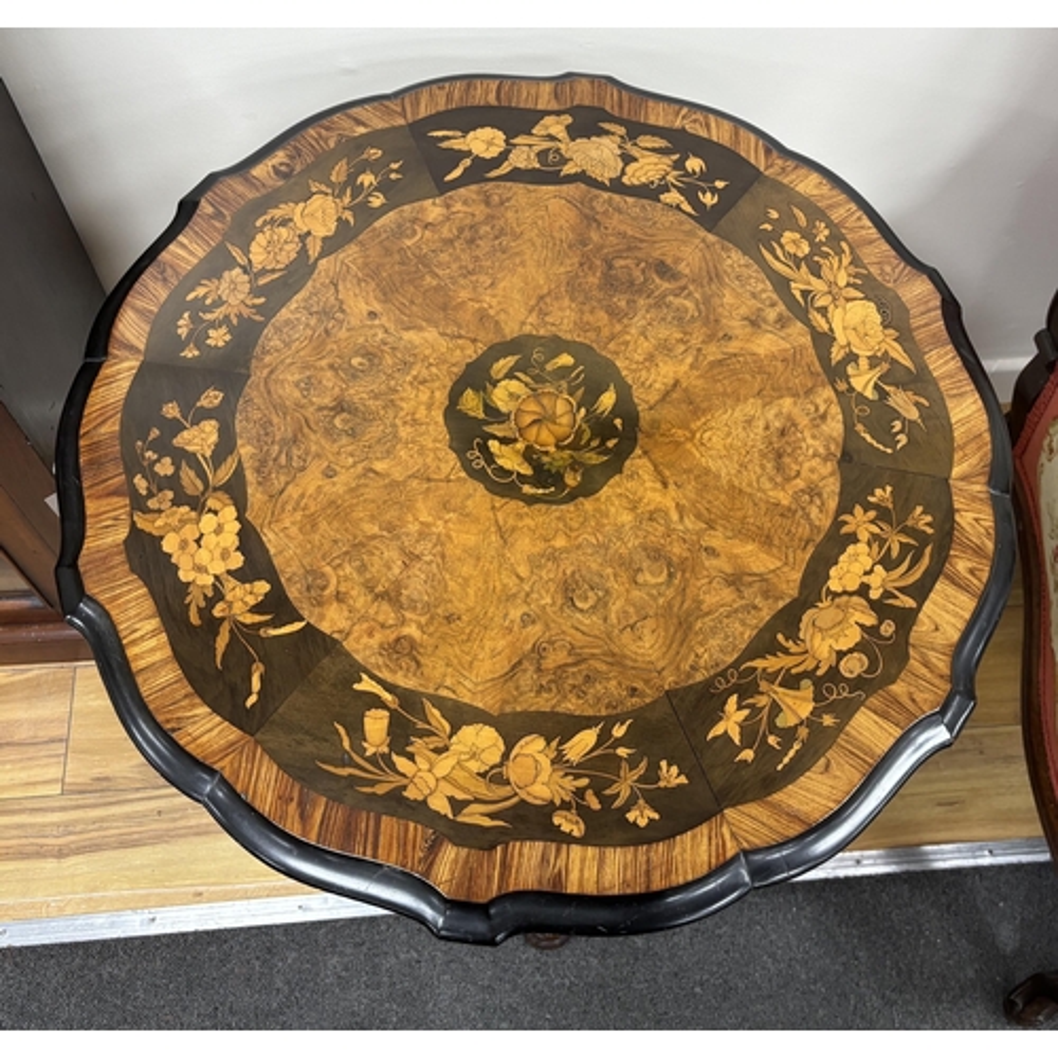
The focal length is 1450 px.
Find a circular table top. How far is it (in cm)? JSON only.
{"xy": [534, 508], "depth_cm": 136.8}
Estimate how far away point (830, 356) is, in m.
1.424
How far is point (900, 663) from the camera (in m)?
1.298
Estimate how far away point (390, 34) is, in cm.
159.8
